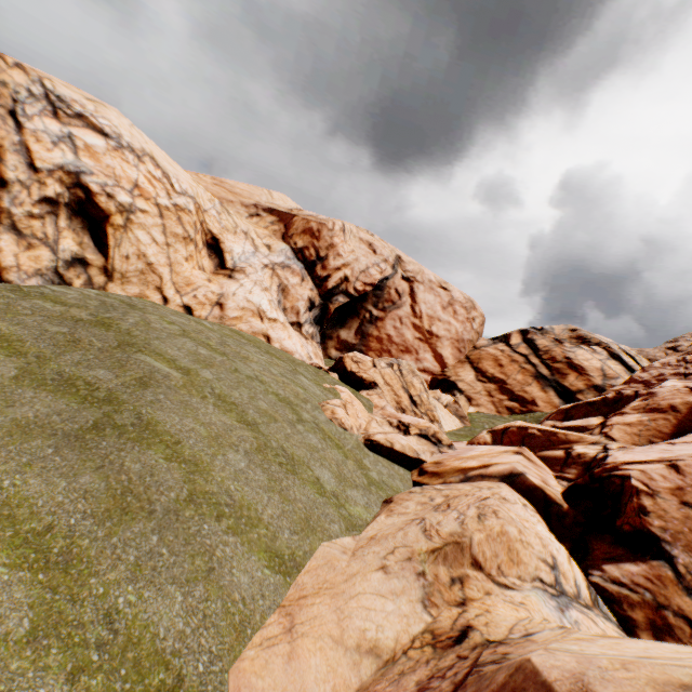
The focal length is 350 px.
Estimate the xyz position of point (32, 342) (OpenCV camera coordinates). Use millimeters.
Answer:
(-10079, -122, 11141)

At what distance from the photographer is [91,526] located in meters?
6.41

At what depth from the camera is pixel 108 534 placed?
641 cm

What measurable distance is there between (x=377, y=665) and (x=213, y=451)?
6066 millimetres

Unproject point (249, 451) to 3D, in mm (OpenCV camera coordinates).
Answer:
(-2876, 3133, 10281)

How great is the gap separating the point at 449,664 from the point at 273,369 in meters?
13.8

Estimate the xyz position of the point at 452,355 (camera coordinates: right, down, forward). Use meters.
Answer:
(12.46, 1.07, 40.47)

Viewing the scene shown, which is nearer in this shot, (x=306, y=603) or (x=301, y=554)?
(x=306, y=603)

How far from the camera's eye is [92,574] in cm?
580

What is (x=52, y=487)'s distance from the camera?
6840 millimetres

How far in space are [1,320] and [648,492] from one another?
69.0 ft

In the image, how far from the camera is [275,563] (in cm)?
757

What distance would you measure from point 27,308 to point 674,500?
22208 millimetres

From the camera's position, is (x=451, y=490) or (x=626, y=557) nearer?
(x=626, y=557)

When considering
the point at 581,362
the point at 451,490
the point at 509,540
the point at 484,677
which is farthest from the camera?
the point at 581,362

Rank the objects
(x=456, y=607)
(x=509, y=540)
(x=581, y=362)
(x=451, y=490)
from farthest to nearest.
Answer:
(x=581, y=362)
(x=451, y=490)
(x=509, y=540)
(x=456, y=607)

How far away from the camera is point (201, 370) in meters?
13.1

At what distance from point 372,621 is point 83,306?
15.9m

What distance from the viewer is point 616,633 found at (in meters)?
7.13

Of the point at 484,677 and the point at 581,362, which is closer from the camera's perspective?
the point at 484,677

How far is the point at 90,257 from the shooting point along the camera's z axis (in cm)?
1806

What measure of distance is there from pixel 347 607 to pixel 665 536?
27.5 feet

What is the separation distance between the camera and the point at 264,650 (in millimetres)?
5887
